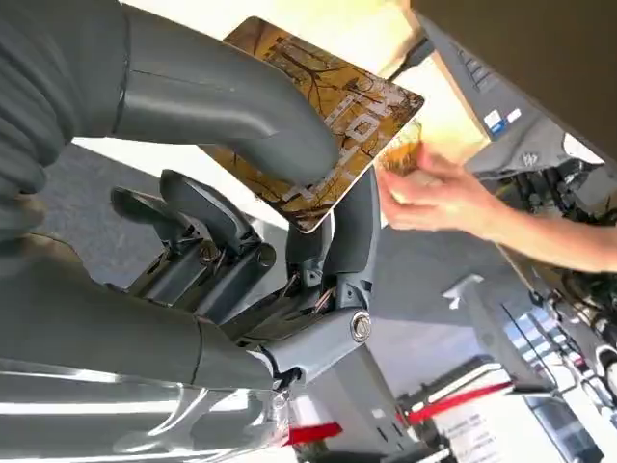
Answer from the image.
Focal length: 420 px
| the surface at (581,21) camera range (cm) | 19.0 |
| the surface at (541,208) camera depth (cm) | 217.1 |
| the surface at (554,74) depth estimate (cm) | 18.8 |
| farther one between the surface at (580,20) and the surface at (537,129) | surface at (537,129) |
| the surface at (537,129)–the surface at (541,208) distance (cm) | 149.9 |
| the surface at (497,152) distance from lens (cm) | 93.7 |
